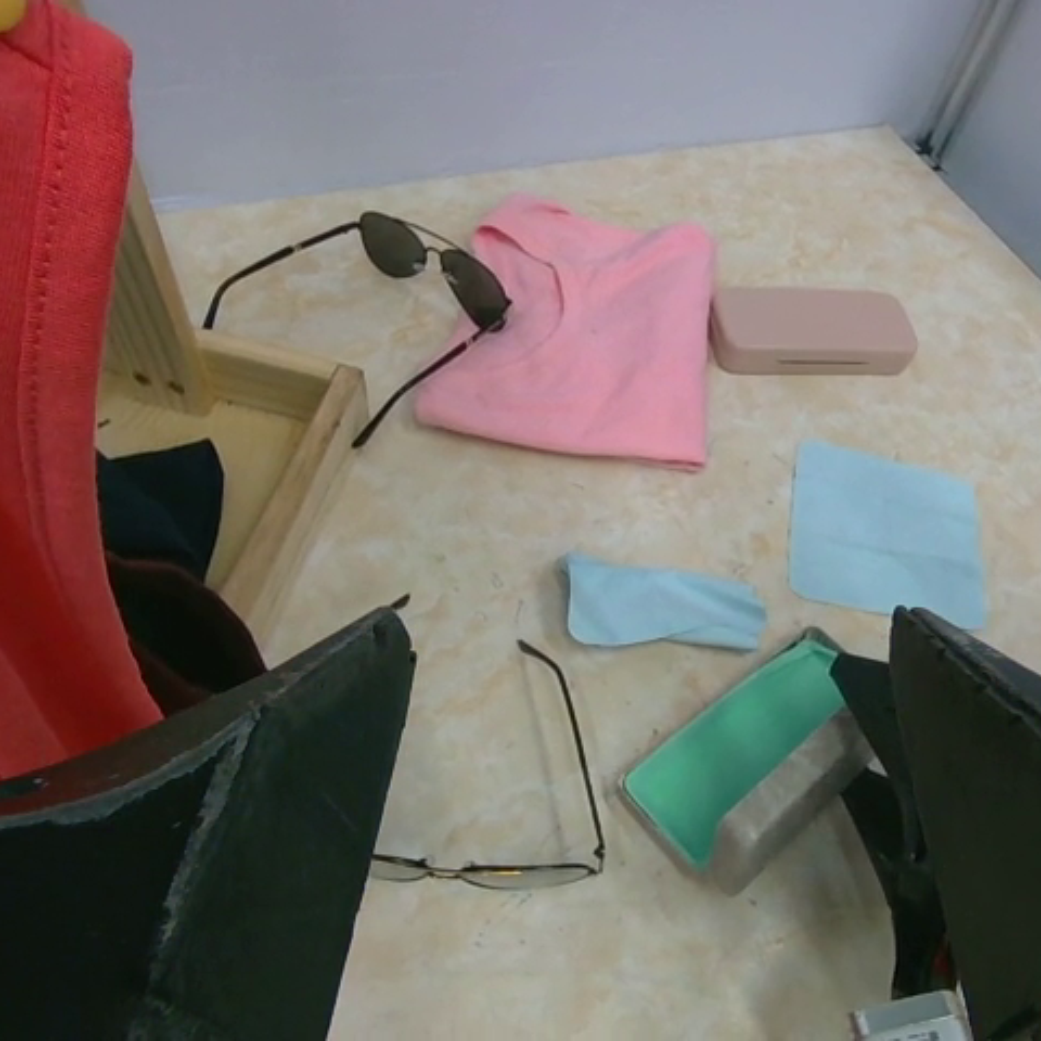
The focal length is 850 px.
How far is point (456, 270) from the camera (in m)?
0.589
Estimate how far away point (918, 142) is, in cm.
94.9
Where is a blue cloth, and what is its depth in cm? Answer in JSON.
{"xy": [883, 532], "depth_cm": 59.1}
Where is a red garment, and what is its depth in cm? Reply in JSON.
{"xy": [11, 337], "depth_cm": 11.2}
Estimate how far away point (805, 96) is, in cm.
83.9
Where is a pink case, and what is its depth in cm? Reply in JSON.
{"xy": [768, 330], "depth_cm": 64.7}
